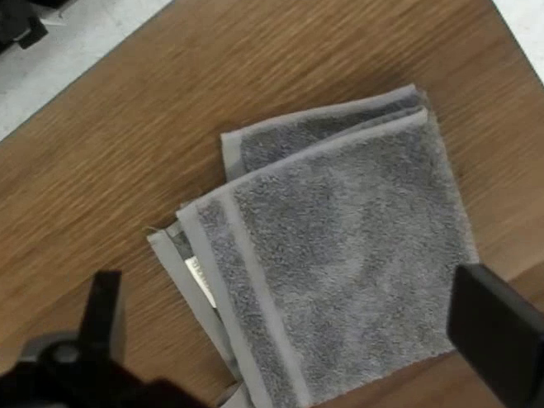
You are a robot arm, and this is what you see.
Operator: From this photo, how wide is the grey towel at pixel (329, 239)?
A. 7 inches
B. 11 inches
C. 17 inches
Robot: A
Operator: Let me know the depth of the grey towel at pixel (329, 239).
A. 6 inches
B. 26 inches
C. 16 inches
D. 10 inches
Robot: C
